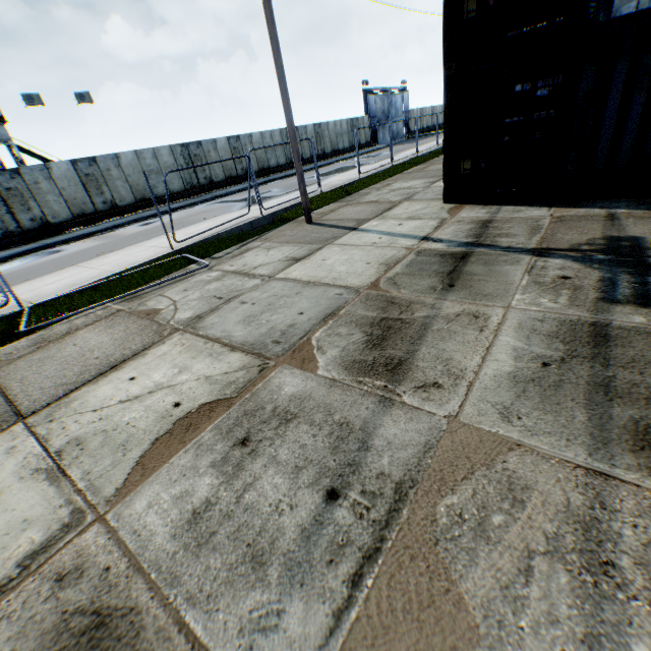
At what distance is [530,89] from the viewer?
6.80 metres

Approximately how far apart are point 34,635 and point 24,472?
158cm

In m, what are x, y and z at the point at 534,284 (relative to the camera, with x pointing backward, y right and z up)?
(-4.24, 2.72, 0.54)

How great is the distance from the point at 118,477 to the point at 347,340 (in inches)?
99.7

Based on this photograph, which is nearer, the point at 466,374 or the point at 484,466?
the point at 484,466

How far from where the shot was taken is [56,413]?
3604mm

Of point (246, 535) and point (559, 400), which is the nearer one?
point (246, 535)

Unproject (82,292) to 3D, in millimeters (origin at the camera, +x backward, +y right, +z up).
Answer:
(-8008, -5968, 813)

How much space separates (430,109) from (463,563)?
65.3 meters

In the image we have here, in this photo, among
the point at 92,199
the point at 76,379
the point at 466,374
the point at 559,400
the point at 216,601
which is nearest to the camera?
the point at 216,601

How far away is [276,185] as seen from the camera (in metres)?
22.6

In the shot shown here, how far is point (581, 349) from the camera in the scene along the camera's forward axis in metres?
3.04

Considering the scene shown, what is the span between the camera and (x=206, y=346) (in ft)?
14.2

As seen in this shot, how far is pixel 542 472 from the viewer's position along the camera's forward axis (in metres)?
2.12

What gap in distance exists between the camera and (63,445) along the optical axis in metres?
3.14

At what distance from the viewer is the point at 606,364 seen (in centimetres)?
282

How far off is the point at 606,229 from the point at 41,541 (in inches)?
315

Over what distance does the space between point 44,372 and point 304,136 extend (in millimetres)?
33112

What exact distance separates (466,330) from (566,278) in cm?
180

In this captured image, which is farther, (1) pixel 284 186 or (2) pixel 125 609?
(1) pixel 284 186

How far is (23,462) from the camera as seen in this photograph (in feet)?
9.93

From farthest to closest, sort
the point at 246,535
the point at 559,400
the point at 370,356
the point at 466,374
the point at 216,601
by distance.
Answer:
the point at 370,356, the point at 466,374, the point at 559,400, the point at 246,535, the point at 216,601

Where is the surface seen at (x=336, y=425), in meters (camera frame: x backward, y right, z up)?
(-2.76, 0.09, -0.85)
